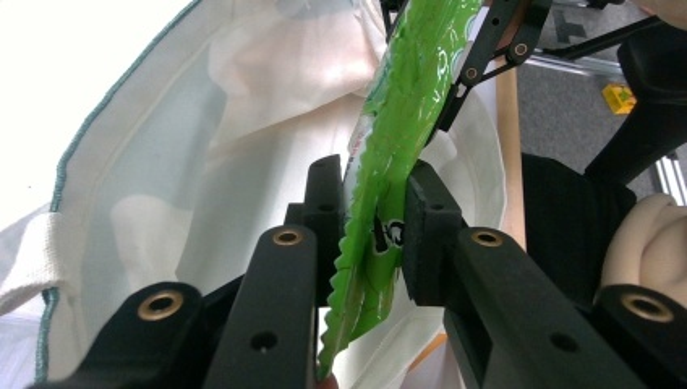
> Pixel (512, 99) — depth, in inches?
approx. 14.5 inches
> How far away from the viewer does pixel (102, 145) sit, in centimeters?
approx. 13.7 centimeters
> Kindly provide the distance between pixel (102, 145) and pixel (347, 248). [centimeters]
approx. 11.4 centimeters
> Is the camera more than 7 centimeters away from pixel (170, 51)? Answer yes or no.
yes
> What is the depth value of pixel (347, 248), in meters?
approx. 0.083 meters
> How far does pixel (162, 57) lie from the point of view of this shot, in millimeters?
approx. 159 millimeters
